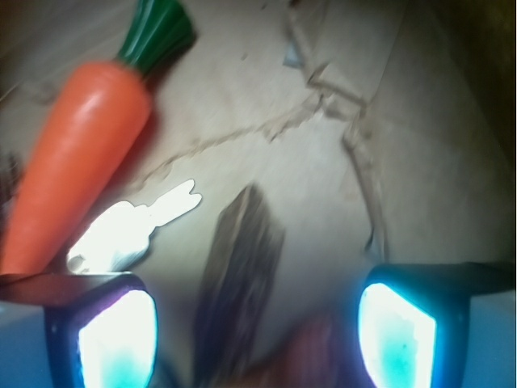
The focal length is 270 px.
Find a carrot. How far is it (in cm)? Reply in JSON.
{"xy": [101, 111], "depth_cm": 8.7}
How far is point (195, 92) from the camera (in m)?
0.110
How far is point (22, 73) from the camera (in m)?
0.112
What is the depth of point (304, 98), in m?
0.106
